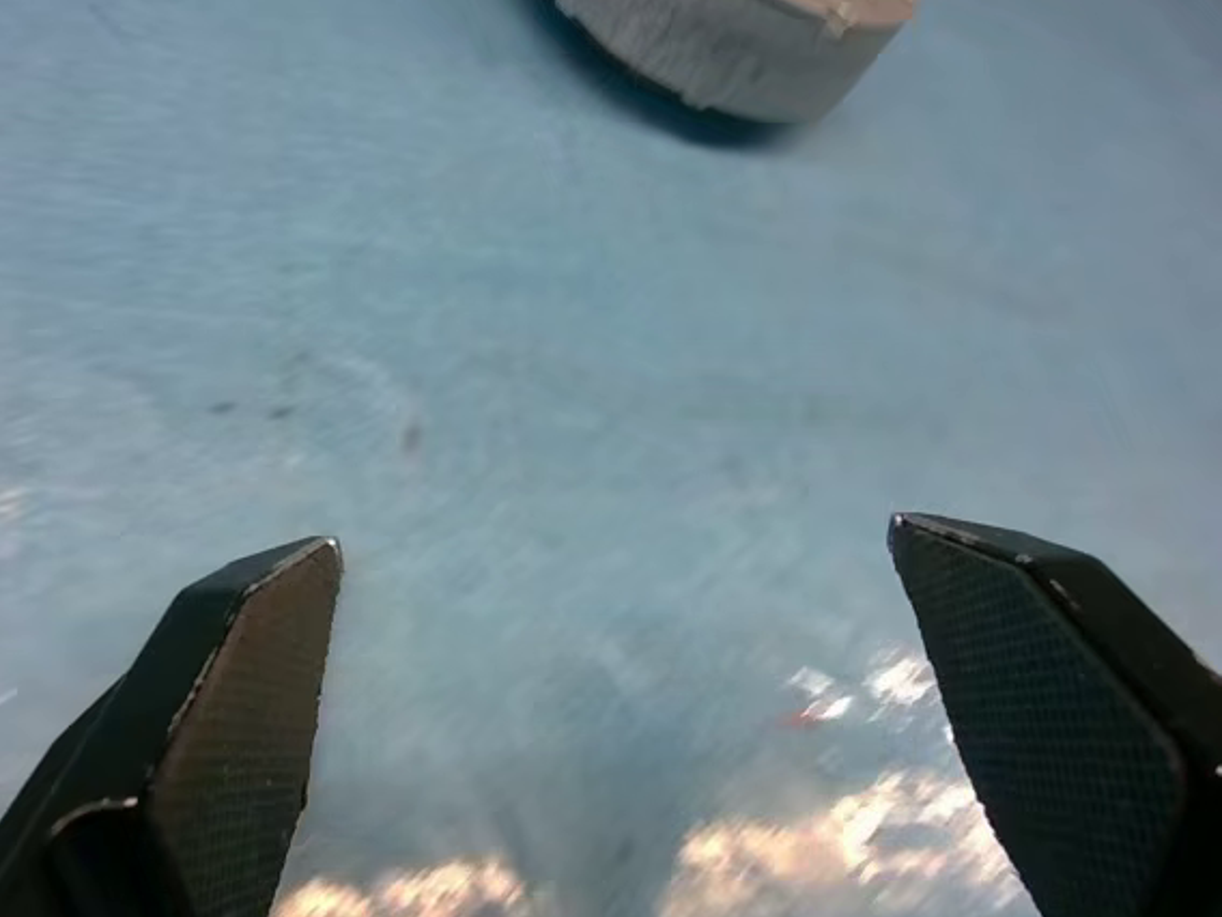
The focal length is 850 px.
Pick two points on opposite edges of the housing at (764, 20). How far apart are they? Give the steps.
Actual span ≈ 8.1 cm
Endpoints: (573, 20), (908, 20)
Span in the image = 908 − 573 = 335 px
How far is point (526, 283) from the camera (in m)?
0.16
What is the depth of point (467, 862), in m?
0.11
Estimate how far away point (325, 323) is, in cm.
14.1
